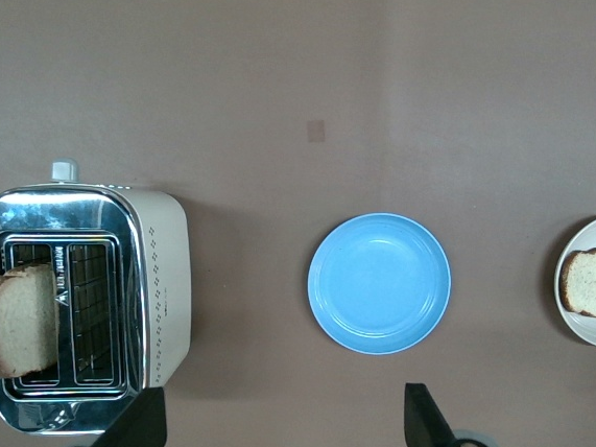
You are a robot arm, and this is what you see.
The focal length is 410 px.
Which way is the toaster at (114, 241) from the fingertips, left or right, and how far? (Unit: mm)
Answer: left 179 millimetres
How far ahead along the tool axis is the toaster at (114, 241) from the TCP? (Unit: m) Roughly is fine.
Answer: 0.22 metres
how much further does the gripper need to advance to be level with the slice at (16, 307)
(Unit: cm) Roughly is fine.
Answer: 20 centimetres
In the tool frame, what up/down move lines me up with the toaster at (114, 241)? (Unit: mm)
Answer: up 43 millimetres
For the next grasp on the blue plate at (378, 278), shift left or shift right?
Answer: right
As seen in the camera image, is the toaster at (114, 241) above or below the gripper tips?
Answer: above
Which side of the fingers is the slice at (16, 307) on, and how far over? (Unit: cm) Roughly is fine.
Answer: left 26 centimetres
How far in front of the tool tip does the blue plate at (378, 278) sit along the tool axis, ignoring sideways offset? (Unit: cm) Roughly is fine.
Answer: 41 centimetres
